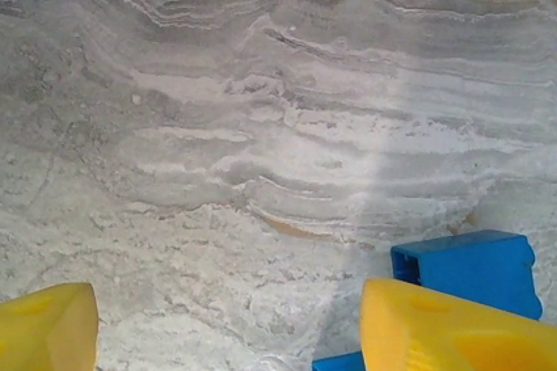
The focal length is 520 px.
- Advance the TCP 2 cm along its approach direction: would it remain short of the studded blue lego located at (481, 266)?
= yep
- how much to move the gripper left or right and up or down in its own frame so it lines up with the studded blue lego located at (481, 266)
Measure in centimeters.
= right by 7.6 and down by 3.4
